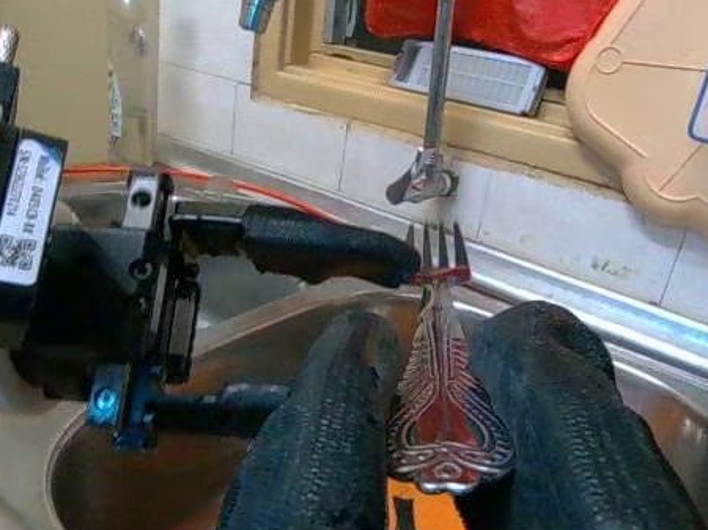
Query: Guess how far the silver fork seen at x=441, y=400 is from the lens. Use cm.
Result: 9.1cm
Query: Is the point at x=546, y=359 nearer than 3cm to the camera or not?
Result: no
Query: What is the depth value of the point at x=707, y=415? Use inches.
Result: 17.2in
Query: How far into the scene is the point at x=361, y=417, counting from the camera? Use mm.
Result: 68mm
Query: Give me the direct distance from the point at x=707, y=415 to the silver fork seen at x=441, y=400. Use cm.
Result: 42.9cm
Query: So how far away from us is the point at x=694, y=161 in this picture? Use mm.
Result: 500mm
